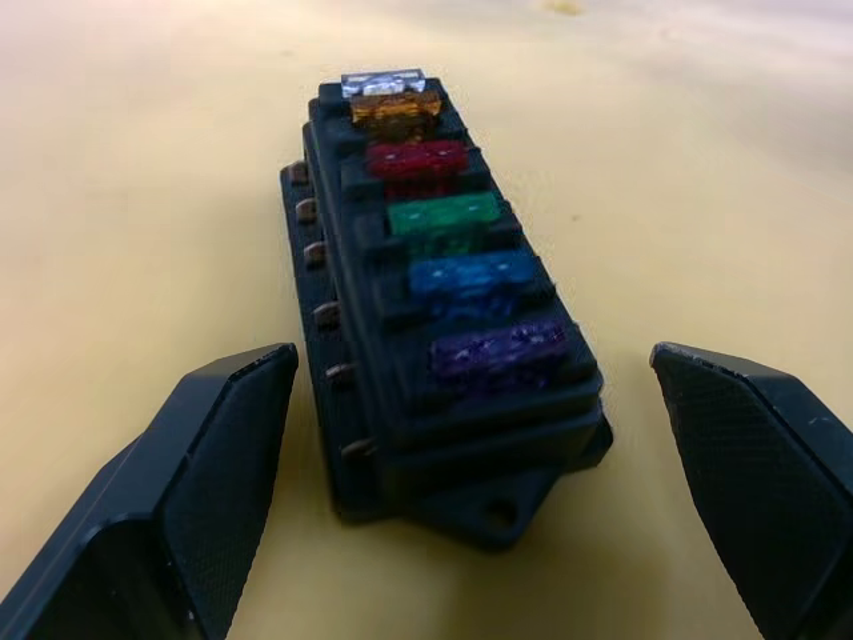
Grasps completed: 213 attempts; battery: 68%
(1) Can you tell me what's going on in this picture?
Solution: A black fuse box holding a row of colourful fuses sits on a pale yellowish surface between the dark jaws of a gripper.
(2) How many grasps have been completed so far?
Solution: 213 grasp attempts have been completed so far.
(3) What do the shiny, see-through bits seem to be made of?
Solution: Translucent plastic
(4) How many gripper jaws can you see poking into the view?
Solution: There are two gripper jaws in view.
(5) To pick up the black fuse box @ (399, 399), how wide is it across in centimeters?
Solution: 5.0 centimetres.
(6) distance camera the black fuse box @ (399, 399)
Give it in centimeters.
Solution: 7.9 centimetres.
